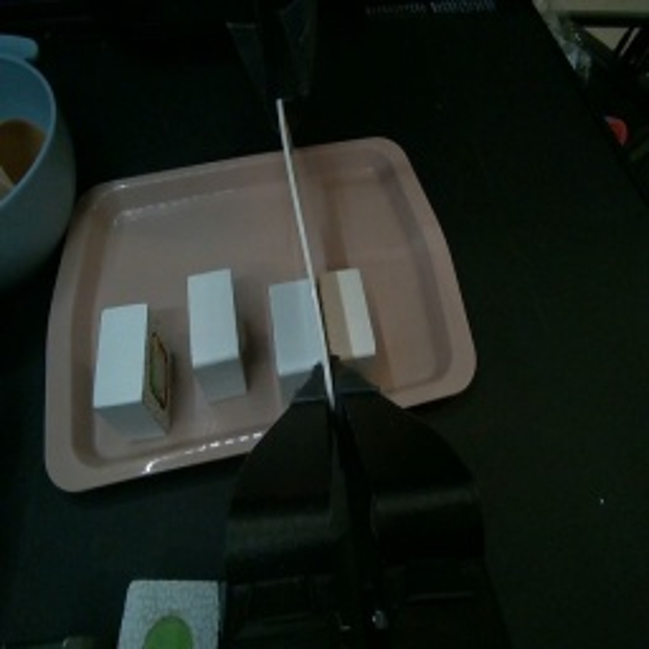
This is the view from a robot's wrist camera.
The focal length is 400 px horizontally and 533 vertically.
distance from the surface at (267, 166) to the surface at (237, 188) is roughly 2.2cm
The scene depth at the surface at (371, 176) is 25.8cm.
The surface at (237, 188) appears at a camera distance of 25.1cm.
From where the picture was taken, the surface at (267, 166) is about 24.9cm away.
